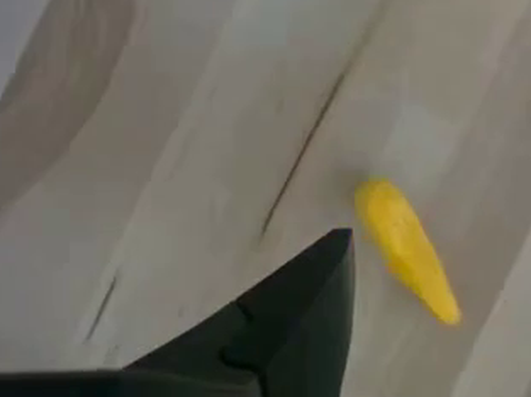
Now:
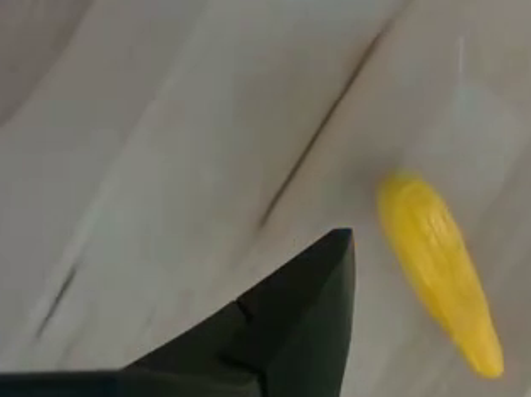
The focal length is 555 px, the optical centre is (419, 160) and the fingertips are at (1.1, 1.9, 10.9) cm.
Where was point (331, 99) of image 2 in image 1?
[311, 123]
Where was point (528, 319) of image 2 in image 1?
[474, 276]
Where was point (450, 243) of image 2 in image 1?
[412, 225]
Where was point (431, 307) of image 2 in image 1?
[403, 274]
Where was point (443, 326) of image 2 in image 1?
[412, 287]
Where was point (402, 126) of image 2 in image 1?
[368, 139]
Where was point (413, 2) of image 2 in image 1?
[368, 43]
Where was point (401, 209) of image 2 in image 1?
[374, 203]
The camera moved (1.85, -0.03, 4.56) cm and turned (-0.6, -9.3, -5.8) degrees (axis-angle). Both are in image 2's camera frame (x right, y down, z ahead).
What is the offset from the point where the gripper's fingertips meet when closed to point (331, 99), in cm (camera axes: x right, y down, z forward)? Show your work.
Same point in image 1: (311, 123)
Lens distortion: small
Corrected for the turn = (311, 123) rotated by (0.6, 9.3, 5.8) degrees = (407, 112)
Disparity in x = 407 − 331 = 76 px
Pixels from centre = 407 − 419 = -12 px
Depth = (focal length × move right − pixels from centre × move ahead) / disparity = (555 × 1.85 − (-12) × 4.56) / 76 = (1026.75 − (-54.72)) / 76 = 1081.47 / 76 = 14.2 cm
Right of the camera = (x − centre x) × depth / focal length = (331 − 419) × 14.2 / 555 = -2.3 cm
Down from the camera = (y − centre y) × depth / focal length = (99 − 160) × 14.2 / 555 = -1.6 cm
From the fingertips = (right, down, depth) − fingertips = (-2.3, -1.6, 14.2) − (1.1, 1.9, 10.9) = (-3.4, -3.5, 3.3) cm
Would closing now pinch that exact spot? no
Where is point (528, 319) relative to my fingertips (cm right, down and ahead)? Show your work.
Same point in image 1: (474, 276)
Lens distortion: small
Corrected for the turn = (474, 276) rotated by (0.6, 9.3, 5.8) degrees = (555, 283)
Disparity in y = 283 − 319 = -36 px
Pixels from centre = 283 − 160 = 123 px
Depth = (focal length × move down − pixels from centre × move ahead) / disparity = (555 × (-0.03) − 123 × 4.56) / (-36) = (-16.65 − 560.88) / (-36) = -577.53 / (-36) = 16.0 cm
Right of the camera = (x − centre x) × depth / focal length = (528 − 419) × 16.0 / 555 = 3.1 cm
Down from the camera = (y − centre y) × depth / focal length = (319 − 160) × 16.0 / 555 = 4.6 cm
From the fingertips = (right, down, depth) − fingertips = (3.1, 4.6, 16.0) − (1.1, 1.9, 10.9) = (2.0, 2.7, 5.1) cm
Would closing now pinch that exact spot? no
